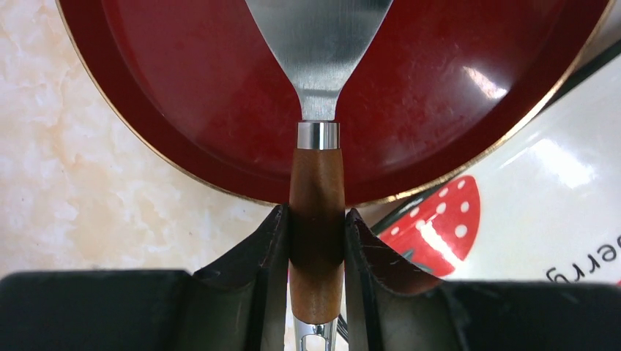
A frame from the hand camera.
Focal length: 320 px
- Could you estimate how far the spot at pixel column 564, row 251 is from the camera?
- 7.6 in.
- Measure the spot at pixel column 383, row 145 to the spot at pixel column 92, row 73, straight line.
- 7.2 in.
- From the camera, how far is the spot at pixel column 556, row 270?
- 7.7 in.
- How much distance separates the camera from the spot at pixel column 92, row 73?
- 7.4 in.
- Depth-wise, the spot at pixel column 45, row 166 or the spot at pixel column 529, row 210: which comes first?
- The spot at pixel column 529, row 210.
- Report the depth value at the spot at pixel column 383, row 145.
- 7.7 in.
